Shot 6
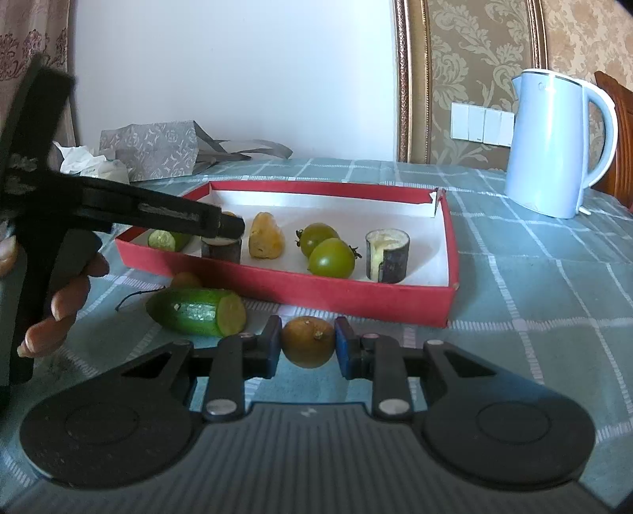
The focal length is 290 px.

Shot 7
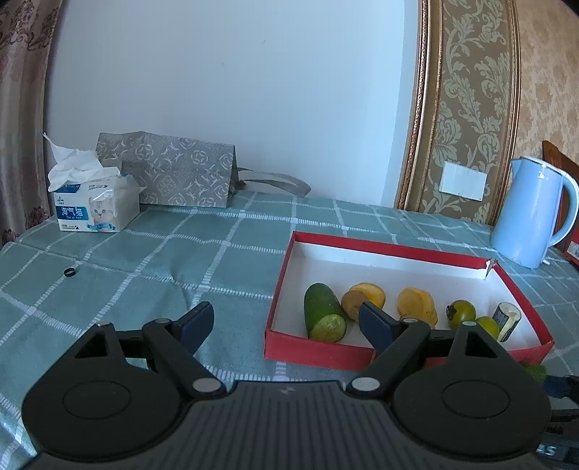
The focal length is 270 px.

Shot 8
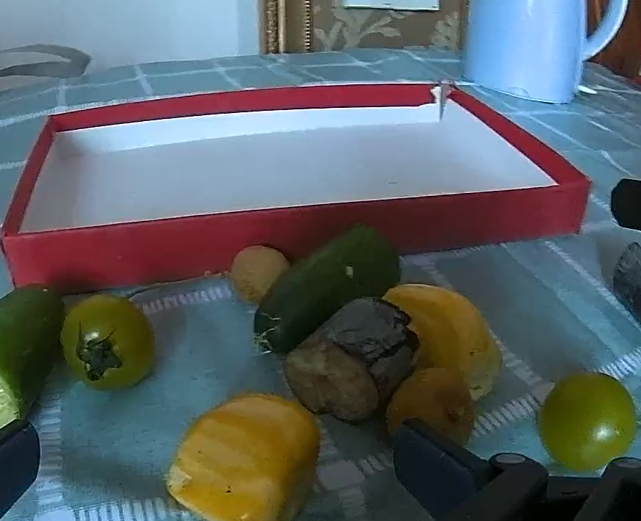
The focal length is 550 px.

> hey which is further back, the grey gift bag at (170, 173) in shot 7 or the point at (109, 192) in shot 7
grey gift bag at (170, 173) in shot 7
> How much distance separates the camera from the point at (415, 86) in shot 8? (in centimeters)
44.2
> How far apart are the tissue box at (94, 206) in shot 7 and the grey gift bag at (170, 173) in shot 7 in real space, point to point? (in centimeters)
16.4
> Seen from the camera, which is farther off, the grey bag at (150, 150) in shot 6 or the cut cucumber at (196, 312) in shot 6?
grey bag
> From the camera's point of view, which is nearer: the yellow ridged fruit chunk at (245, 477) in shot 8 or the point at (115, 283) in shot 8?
yellow ridged fruit chunk at (245, 477) in shot 8
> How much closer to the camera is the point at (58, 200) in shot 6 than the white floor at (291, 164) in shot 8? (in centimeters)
26.0
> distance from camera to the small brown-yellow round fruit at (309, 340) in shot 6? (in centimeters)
11.7
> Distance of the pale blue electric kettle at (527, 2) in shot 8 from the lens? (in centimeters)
56.0
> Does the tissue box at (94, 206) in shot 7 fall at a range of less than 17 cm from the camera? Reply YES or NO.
NO
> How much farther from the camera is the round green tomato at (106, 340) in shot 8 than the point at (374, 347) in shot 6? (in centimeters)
8.4
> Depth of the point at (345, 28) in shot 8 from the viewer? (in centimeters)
79.5
